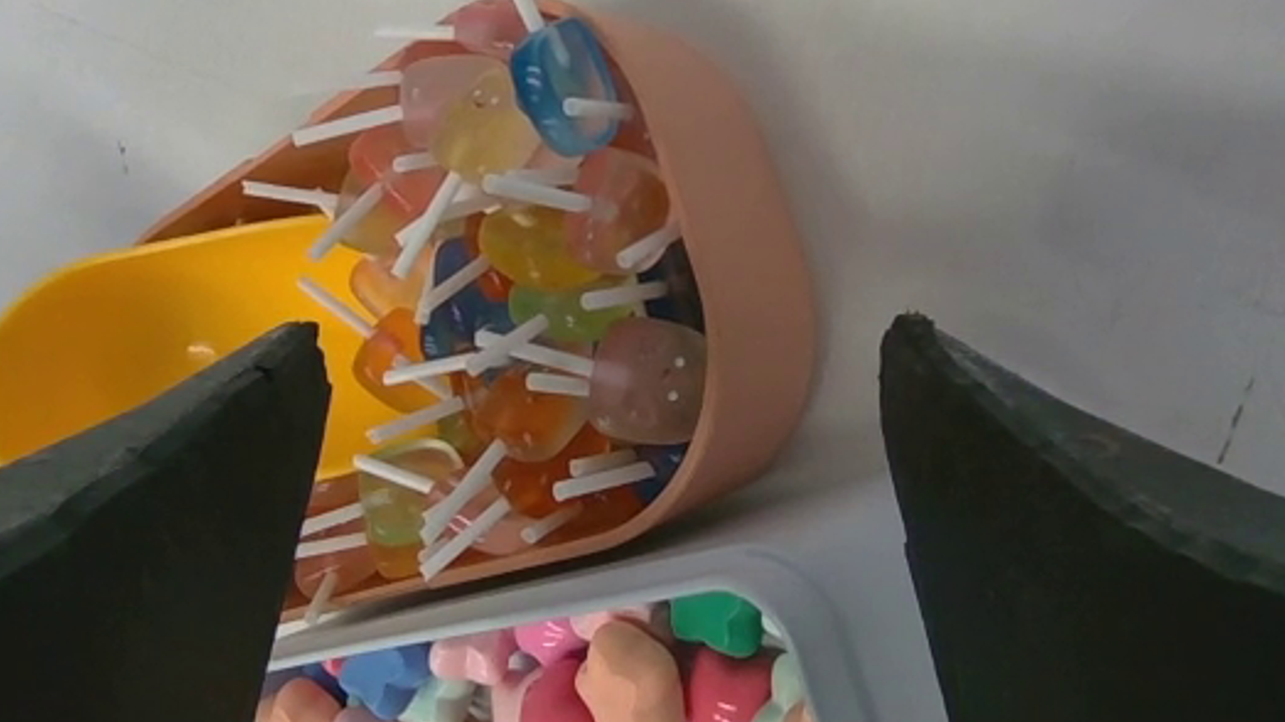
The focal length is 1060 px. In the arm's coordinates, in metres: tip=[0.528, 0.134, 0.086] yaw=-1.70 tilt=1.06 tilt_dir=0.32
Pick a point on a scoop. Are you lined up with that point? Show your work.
Scoop: at (148, 308)
Spot straight below the gripper: (693, 333)
Gap right in the picture ≈ -0.134 m
Gap up in the picture ≈ 0.000 m
Picture right, in the arm's axes = (cos(yaw), sin(yaw)) = (cos(-1.70), sin(-1.70)) = (-0.129, -0.992)
Picture up, in the arm's axes = (-sin(yaw), cos(yaw)) = (0.992, -0.129)
Move = gap right × picture right + gap up × picture up = -0.134 × (-0.129, -0.992) + 0.000 × (0.992, -0.129) = (0.017, 0.133) m
Target = tip + move = (0.528, 0.134) + (0.017, 0.133) = (0.545, 0.267) m
Length of the move = √(0.017² + 0.133²) = 0.134 m
Lined up (within 0.02 m)? 0.134 ≥ 0.02, so no
